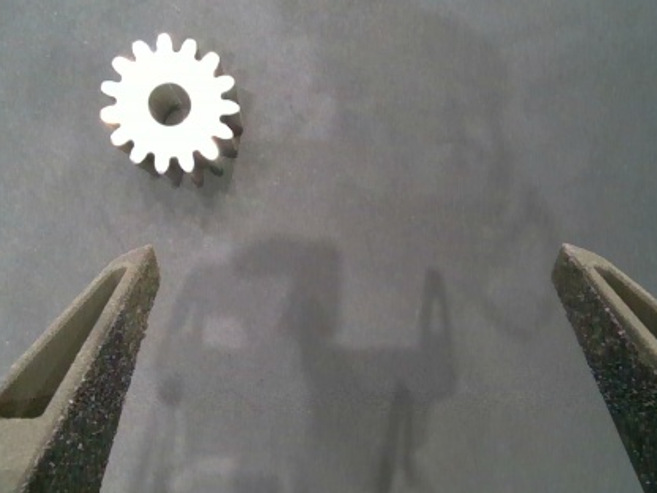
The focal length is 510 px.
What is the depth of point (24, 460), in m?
0.069
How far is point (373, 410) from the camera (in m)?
0.233
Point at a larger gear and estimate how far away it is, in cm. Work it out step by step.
Position in the image: (169, 108)
Edge pixels: (113, 133), (224, 74)
Span in the image = sqrt((224 - 113)^2 + (133 - 74)^2) = 126 px
Actual span ≈ 4.7 cm
Distance from the camera = focal length * actual span / span in the image = 510 * 4.7 / 126 = 19.0 cm
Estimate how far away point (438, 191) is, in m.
0.230
